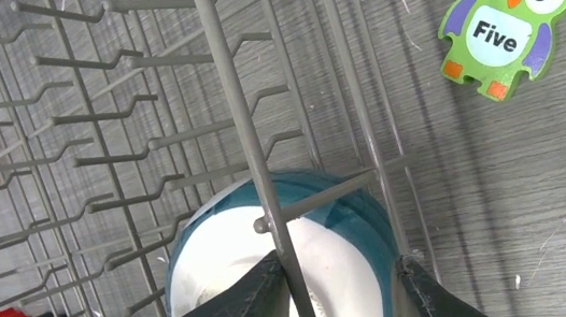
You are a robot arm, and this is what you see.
What depth does the camera see the blue-and-white bowl at (343, 240) at? Roughly is fine.
roughly 7 in
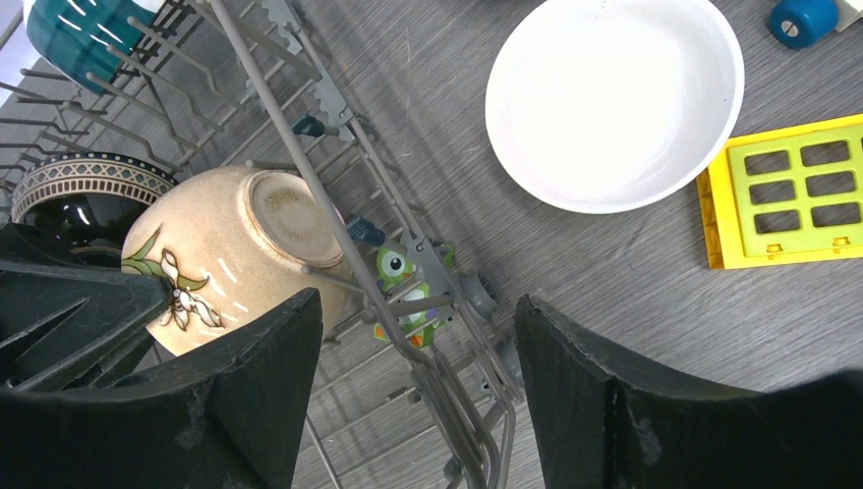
What depth does the camera see the white bowl at (616, 91) at? Roughly is fine.
roughly 9 in
